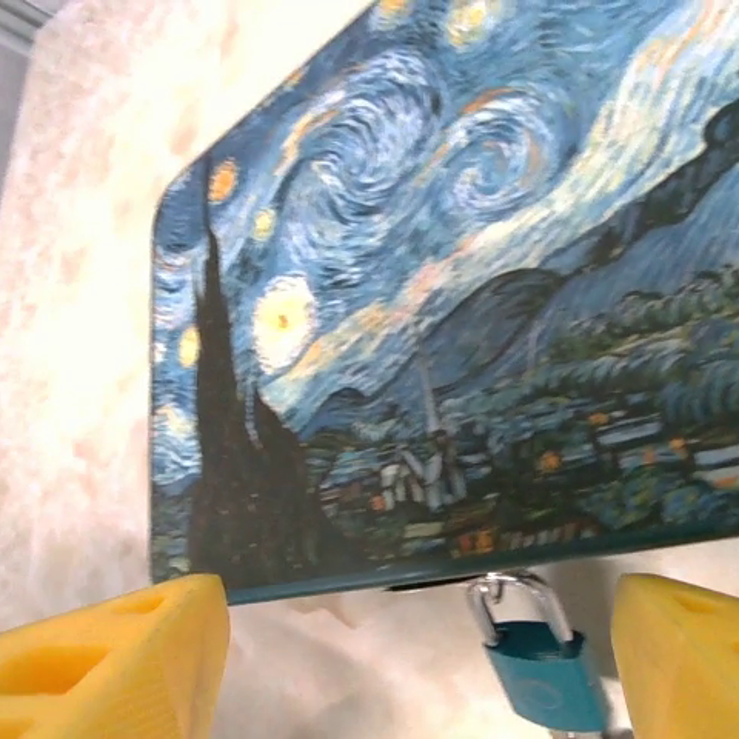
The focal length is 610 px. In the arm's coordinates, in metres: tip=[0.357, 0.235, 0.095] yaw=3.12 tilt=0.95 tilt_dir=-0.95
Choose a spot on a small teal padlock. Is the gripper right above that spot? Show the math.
Small teal padlock: pixel (542, 662)
Spot straight below the gripper: (455, 600)
Error right in the picture ≈ -0.013 m, after correcting for the viewing angle (in raw pixels, the point is right of the landing spot)
Error up in the picture ≈ -0.018 m
Picture right, in the arm's axes = (cos(yaw), sin(yaw)) = (cos(3.12), sin(3.12)) = (-1.000, 0.022)
Picture up, in the arm's axes = (-sin(yaw), cos(yaw)) = (-0.022, -1.000)
Move = error right × picture right + error up × picture up = -0.013 × (-1.000, 0.022) + (-0.018) × (-0.022, -1.000) = (0.013, 0.018) m
Goal = tip + move = (0.357, 0.235) + (0.013, 0.018) = (0.370, 0.253) m
Distance to move = √(0.013² + 0.018²) = 0.022 m
Lined up (within 0.02 m)? 0.022 ≥ 0.02, so no
